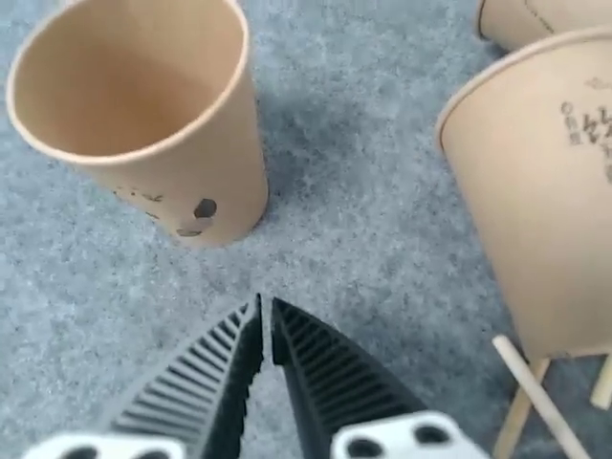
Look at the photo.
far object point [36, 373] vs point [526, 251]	point [36, 373]
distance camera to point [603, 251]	0.104 m
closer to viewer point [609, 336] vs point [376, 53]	point [609, 336]
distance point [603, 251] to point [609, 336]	0.020 m
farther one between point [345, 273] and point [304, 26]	point [304, 26]
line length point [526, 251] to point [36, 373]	0.173 m
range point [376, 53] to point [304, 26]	0.038 m
